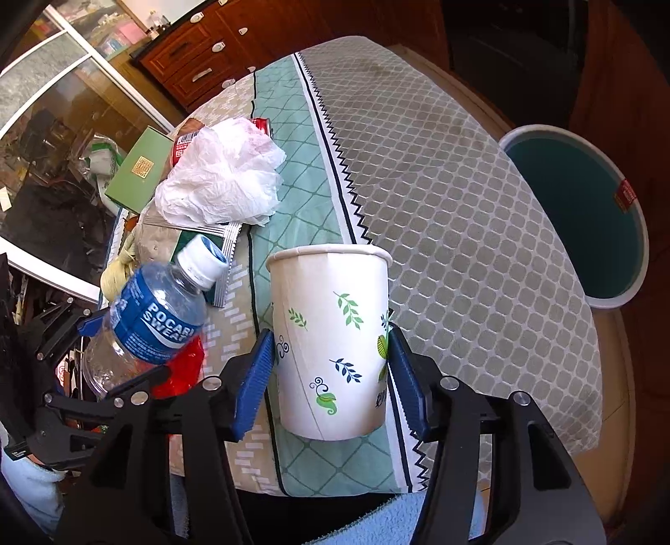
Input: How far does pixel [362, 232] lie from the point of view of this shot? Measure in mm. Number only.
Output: 174
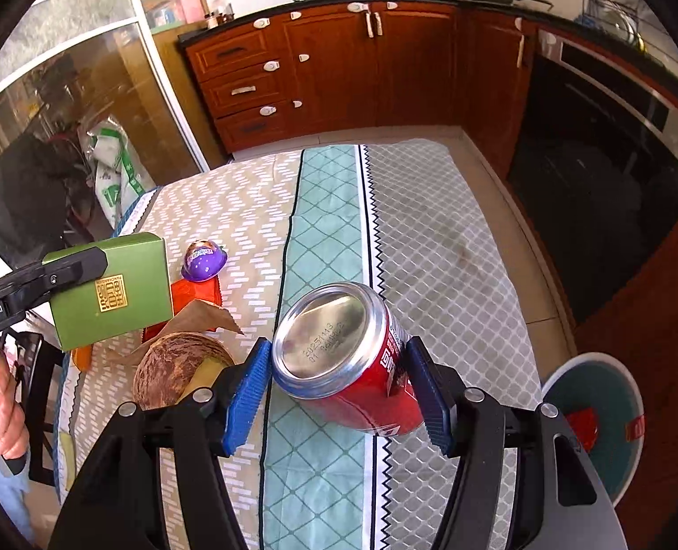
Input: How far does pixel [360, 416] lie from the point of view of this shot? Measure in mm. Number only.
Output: 109
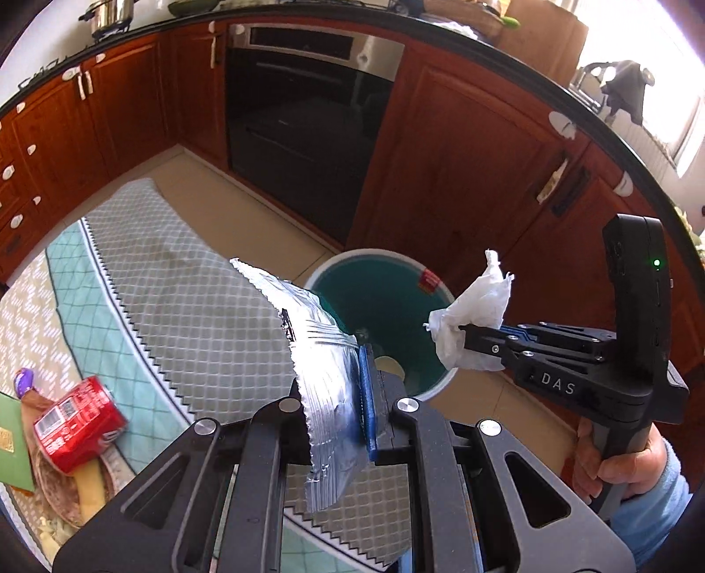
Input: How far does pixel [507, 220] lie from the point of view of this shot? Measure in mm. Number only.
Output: 454
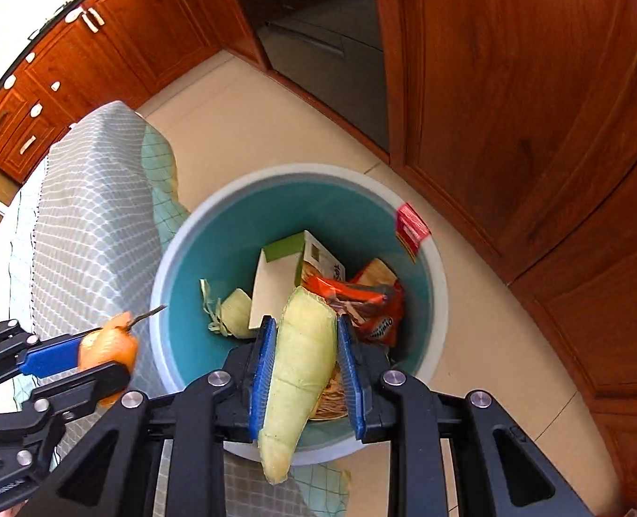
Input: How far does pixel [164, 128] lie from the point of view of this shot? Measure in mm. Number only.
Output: 1009
